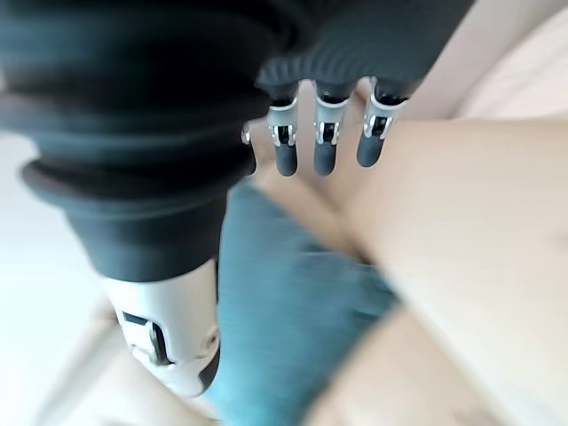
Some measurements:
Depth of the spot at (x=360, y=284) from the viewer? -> about 41.6 cm
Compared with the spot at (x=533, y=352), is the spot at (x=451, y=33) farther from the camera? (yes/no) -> no
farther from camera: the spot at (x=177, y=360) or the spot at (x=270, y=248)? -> the spot at (x=270, y=248)
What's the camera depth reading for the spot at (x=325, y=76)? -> about 8.0 cm
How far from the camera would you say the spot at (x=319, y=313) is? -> about 40.7 cm
